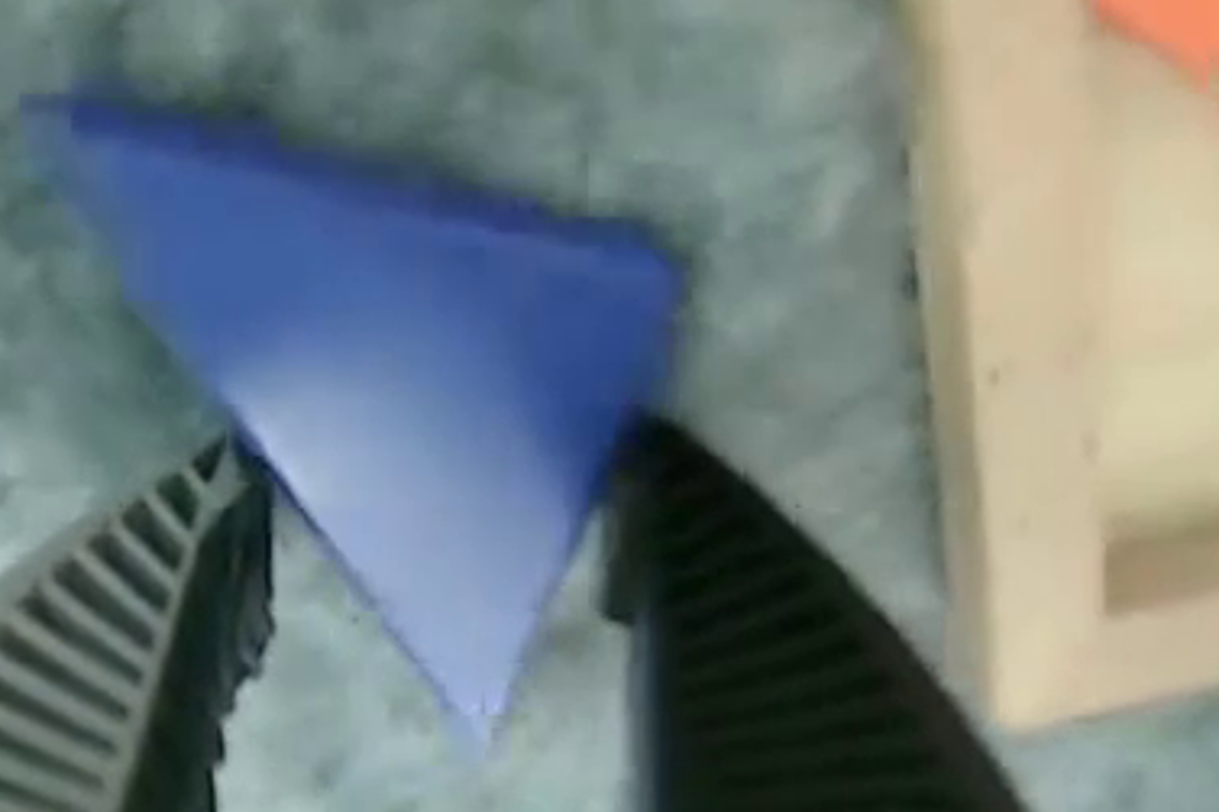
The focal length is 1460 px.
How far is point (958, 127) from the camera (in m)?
0.095
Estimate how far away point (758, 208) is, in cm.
10.2
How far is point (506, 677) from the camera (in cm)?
11.2
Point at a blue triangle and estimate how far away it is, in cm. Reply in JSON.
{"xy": [373, 328], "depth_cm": 10.0}
